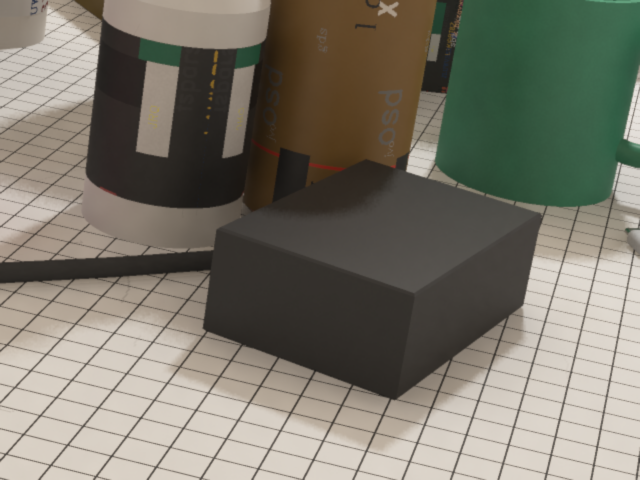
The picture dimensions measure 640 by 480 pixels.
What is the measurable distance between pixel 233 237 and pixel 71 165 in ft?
0.520

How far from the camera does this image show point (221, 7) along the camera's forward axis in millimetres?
608

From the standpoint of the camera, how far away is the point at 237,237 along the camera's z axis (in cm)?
55.9

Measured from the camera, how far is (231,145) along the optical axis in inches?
24.87

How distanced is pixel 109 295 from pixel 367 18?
13.3 cm

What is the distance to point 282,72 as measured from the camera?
64.4 centimetres

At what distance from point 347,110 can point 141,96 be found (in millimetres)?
74

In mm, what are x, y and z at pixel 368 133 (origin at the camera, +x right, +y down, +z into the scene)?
(17, -38, 645)

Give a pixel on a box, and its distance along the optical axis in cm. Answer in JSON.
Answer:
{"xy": [370, 275], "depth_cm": 54.3}

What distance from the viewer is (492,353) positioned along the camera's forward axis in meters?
0.592

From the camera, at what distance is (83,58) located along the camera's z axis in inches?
32.99

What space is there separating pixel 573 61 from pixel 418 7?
0.344ft

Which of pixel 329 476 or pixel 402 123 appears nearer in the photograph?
pixel 329 476

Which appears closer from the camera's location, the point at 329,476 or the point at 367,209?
the point at 329,476

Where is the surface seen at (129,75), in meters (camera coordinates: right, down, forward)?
(-0.064, -0.056, 0.617)

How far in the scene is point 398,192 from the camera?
2.027 feet

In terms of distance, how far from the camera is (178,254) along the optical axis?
61.3 centimetres

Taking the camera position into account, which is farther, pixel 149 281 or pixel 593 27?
pixel 593 27
